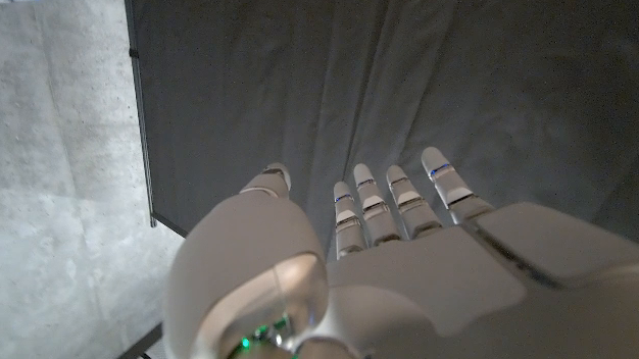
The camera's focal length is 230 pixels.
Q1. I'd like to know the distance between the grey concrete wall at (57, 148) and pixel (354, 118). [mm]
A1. About 970 mm.

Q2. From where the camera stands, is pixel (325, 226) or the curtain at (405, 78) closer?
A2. The curtain at (405, 78).

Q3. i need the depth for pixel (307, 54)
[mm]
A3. About 484 mm.

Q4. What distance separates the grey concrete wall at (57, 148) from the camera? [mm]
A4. About 757 mm.

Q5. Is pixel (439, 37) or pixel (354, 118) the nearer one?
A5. Pixel (439, 37).

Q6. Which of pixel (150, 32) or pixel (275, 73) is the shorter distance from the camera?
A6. Pixel (275, 73).

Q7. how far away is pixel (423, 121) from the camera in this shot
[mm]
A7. About 414 mm.

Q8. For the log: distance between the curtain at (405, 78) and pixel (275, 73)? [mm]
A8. About 286 mm.

